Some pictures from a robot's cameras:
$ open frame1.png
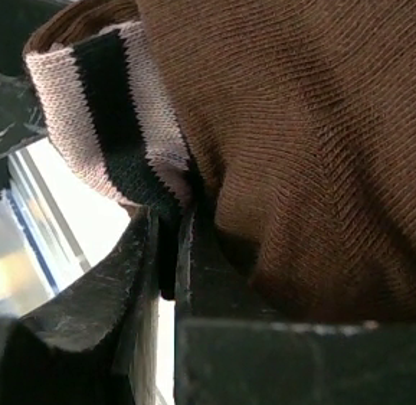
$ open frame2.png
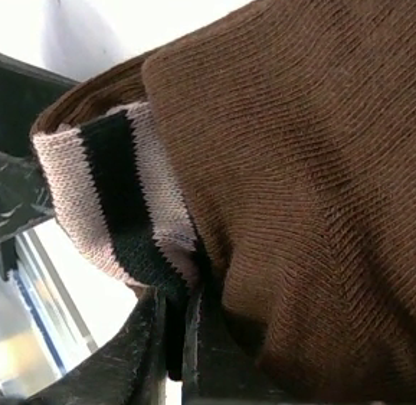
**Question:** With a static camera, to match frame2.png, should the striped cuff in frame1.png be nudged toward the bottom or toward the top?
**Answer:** toward the bottom

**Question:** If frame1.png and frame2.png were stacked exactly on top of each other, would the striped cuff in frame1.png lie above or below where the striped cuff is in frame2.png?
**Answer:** above

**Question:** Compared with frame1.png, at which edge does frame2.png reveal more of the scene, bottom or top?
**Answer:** top

